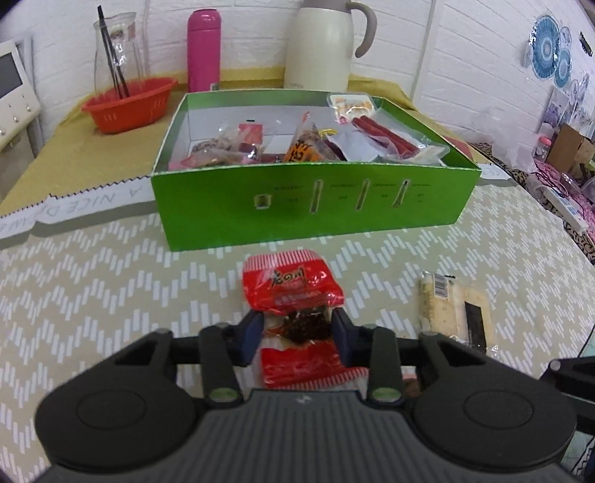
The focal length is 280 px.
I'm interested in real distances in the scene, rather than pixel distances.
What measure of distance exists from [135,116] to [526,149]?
3.692 feet

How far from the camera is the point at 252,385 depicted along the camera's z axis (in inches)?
5.29

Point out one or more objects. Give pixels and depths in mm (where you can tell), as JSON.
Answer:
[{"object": "red basket", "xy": [130, 102], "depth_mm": 312}, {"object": "red snack packet", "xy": [293, 289], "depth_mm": 152}, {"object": "black label", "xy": [476, 326], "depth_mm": 160}, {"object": "glass jug", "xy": [117, 52]}, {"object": "pink flask", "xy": [204, 48], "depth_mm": 367}, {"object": "cream thermos jug", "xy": [323, 44], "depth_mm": 403}]

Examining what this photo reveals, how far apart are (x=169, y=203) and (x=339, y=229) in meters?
0.13

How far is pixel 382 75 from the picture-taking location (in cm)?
58.7

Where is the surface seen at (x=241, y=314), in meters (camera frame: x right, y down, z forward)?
(-0.040, 0.042, 0.167)

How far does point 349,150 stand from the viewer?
230 mm

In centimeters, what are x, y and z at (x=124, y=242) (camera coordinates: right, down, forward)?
(-15.1, -0.4, 19.4)

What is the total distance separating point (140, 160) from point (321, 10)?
1.310 feet

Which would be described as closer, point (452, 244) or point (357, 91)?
point (452, 244)

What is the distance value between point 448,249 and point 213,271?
204 millimetres

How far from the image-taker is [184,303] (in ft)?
0.54

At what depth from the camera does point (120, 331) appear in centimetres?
14.2

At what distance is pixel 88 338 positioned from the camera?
0.434ft

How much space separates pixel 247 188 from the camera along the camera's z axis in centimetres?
17.2

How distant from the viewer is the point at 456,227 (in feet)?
0.86

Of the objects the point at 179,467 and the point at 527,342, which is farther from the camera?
the point at 527,342

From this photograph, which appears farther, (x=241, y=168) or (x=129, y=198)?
(x=129, y=198)
